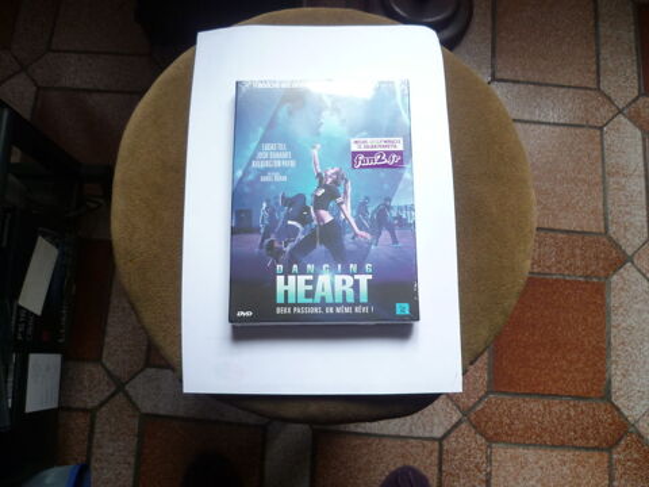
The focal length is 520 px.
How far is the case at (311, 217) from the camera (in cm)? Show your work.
Edges: (323, 81), (323, 324)
Actual size ~ 18.8 cm
Apparent size = 324 - 81 = 243 px
Distance = focal length * actual size / apparent size = 520 * 18.8 / 243 = 40.2 cm
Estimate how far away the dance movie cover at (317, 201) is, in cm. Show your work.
Edges: (326, 79), (326, 324)
Actual size ~ 19.0 cm
Apparent size = 324 - 79 = 245 px
Distance = focal length * actual size / apparent size = 520 * 19.0 / 245 = 40.3 cm
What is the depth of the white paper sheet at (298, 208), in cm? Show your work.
Edges: (321, 25), (321, 394)
Actual size ~ 29.3 cm
Apparent size = 394 - 25 = 369 px
Distance = focal length * actual size / apparent size = 520 * 29.3 / 369 = 41.3 cm
